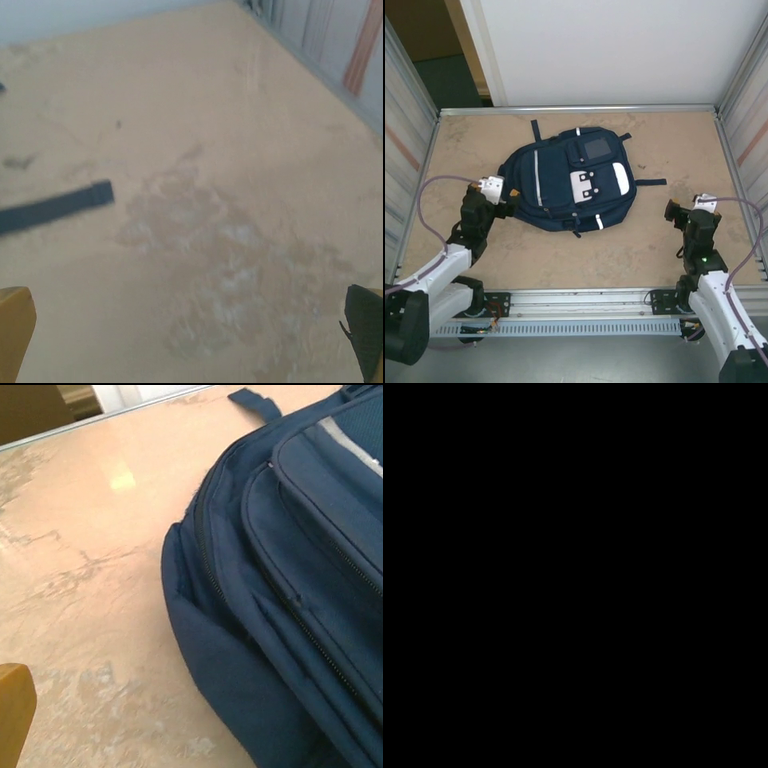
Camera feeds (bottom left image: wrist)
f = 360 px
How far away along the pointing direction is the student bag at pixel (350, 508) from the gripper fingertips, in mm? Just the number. 113
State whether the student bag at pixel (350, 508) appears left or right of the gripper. right
